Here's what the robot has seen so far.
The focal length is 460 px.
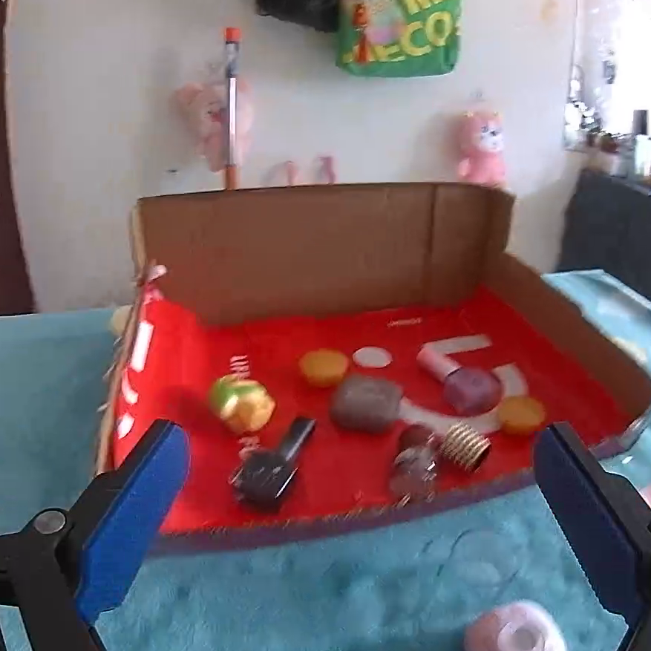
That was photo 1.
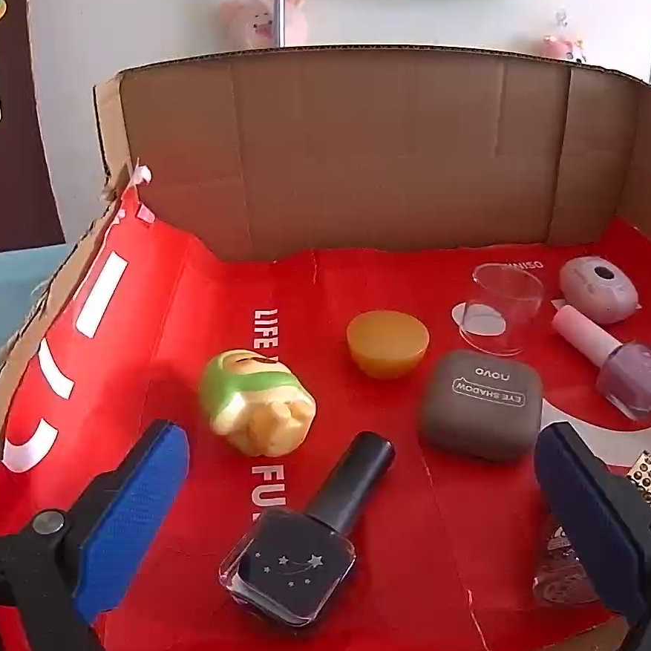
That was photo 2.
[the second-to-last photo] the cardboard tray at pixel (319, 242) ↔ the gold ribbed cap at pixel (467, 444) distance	23.5 cm
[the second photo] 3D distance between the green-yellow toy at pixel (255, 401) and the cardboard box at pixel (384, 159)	17.7 cm
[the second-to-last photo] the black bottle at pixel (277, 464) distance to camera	26.5 cm
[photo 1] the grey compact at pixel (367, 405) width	5.0 cm
